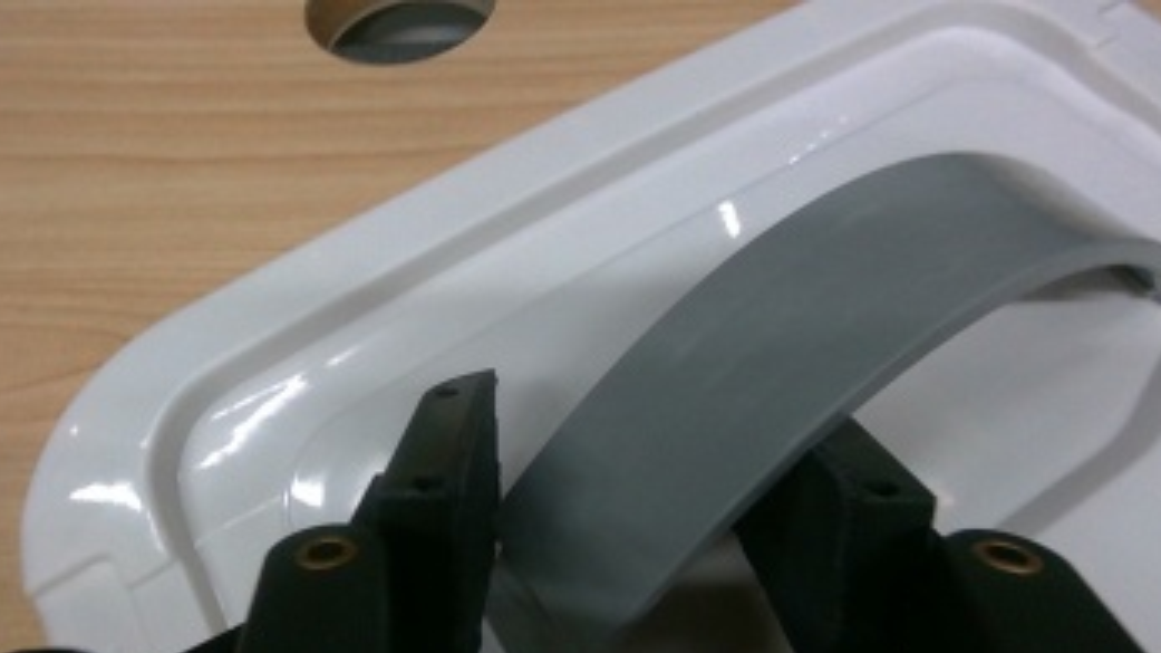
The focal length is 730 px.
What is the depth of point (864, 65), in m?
0.156
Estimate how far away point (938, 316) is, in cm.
7.7
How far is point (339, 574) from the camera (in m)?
0.065
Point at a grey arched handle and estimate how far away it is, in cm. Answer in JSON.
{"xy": [945, 232], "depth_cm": 8.4}
